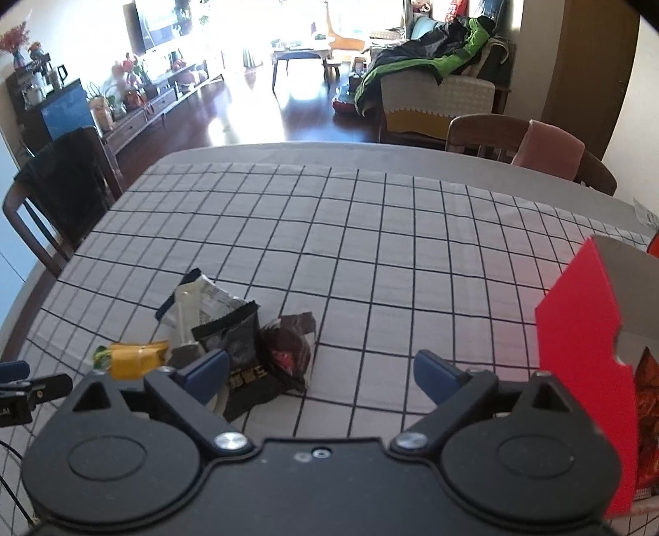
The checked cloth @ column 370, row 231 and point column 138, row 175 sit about 227.4 cm from each other.
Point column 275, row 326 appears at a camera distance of 21.1 cm.
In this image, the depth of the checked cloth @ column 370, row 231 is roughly 32.7 cm.
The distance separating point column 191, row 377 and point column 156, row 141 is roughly 296.8 cm.
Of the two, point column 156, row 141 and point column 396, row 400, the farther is point column 156, row 141.
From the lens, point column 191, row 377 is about 9.2 cm away.
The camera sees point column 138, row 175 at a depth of 191.2 cm.
